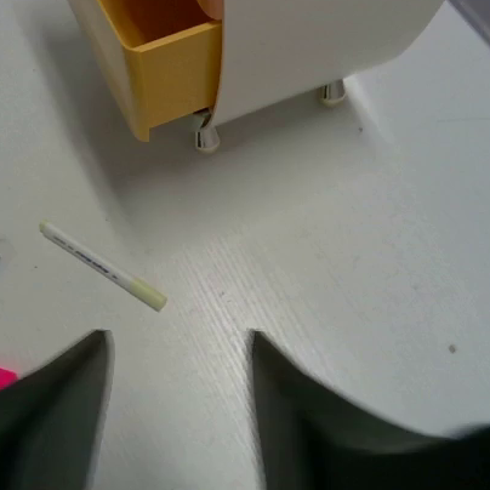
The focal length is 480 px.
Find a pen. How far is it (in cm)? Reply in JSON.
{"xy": [134, 285], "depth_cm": 37.9}
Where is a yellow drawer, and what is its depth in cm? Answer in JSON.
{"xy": [155, 43], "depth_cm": 24.4}
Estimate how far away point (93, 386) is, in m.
0.128
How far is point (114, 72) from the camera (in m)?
0.281
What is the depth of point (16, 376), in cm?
35.4
